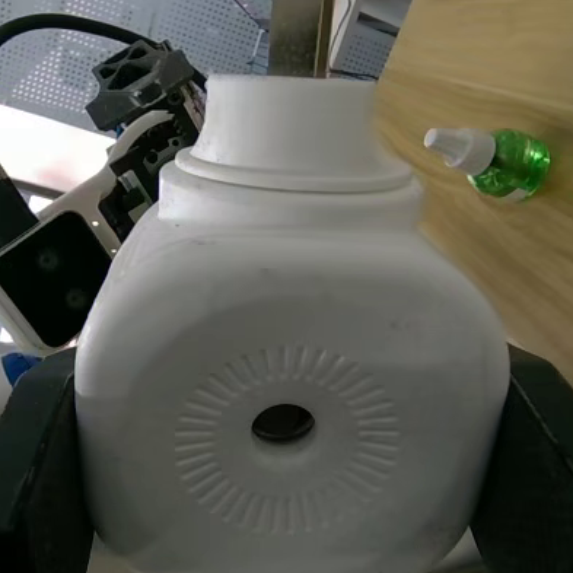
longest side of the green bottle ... 63 mm
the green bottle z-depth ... 358 mm
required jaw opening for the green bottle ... 39 mm
